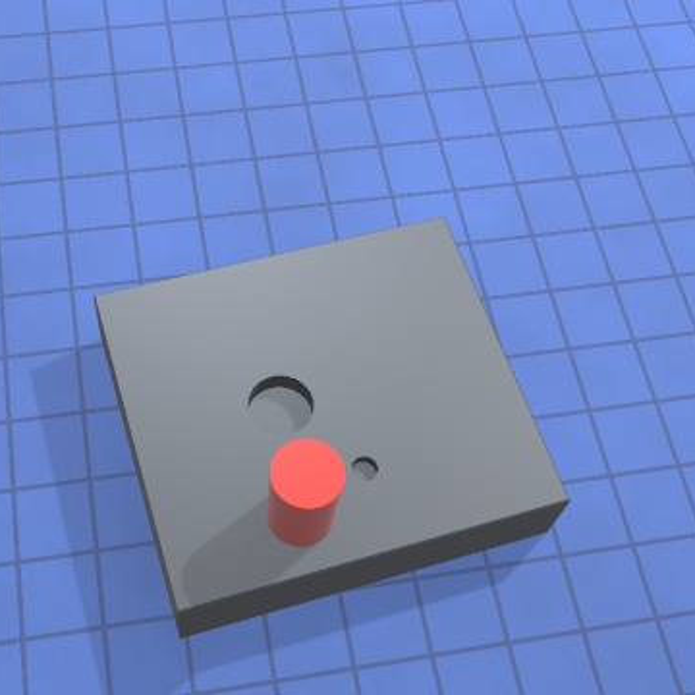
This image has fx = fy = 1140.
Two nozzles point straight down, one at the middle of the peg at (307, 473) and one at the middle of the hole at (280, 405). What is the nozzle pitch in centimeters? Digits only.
3.0
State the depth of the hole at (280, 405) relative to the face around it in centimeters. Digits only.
0.7
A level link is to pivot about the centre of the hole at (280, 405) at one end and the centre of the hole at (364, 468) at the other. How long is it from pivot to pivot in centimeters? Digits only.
2.7
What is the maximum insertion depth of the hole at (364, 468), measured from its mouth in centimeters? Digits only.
0.4
